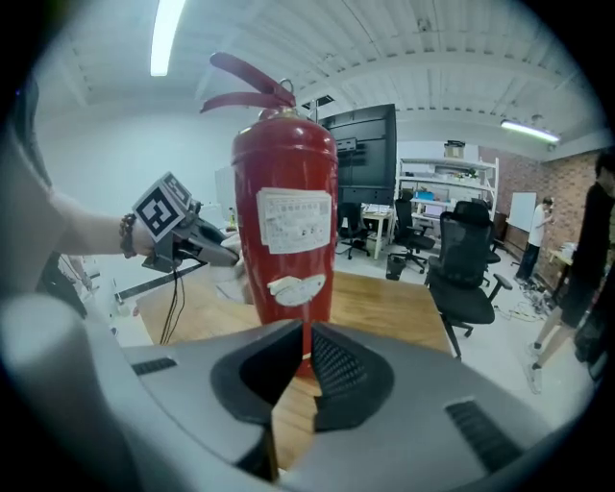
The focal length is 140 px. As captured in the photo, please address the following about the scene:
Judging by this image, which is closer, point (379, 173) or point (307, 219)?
point (307, 219)

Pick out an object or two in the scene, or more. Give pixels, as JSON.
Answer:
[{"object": "black office chair", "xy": [461, 264]}]

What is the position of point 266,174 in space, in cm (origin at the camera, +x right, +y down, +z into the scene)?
(-3.3, -6.0, 11.4)

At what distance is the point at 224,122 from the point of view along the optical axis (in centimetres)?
168.1

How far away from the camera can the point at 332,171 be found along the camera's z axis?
13.9 cm

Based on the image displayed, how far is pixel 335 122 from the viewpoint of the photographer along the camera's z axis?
0.885 m

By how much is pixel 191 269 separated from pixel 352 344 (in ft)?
8.452

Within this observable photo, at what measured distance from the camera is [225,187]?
5.673 feet

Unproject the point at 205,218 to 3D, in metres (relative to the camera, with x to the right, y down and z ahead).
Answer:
(-0.930, -0.240, 1.176)

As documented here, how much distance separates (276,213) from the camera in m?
0.123

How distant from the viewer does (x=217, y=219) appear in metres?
1.267

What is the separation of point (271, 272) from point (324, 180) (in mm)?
105

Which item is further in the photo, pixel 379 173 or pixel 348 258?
pixel 348 258

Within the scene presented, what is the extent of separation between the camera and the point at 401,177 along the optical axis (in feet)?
8.032

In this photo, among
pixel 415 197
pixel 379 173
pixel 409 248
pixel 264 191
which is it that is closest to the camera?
pixel 264 191

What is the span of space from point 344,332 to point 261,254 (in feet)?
0.329

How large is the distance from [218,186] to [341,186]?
1.786 m

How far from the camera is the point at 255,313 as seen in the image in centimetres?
38.4
